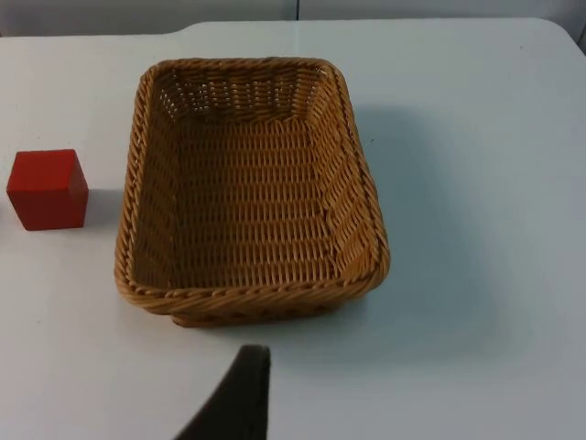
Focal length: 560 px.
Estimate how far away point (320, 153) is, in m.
0.559
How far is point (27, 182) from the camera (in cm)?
46.7
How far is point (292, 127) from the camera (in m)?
0.596
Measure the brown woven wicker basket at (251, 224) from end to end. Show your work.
True size: about 19.8 cm
Edge pixels: (125, 194), (375, 189)
Apparent size = sqrt((375 - 125)^2 + (194 - 189)^2) = 250 px
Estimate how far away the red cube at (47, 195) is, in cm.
48.8
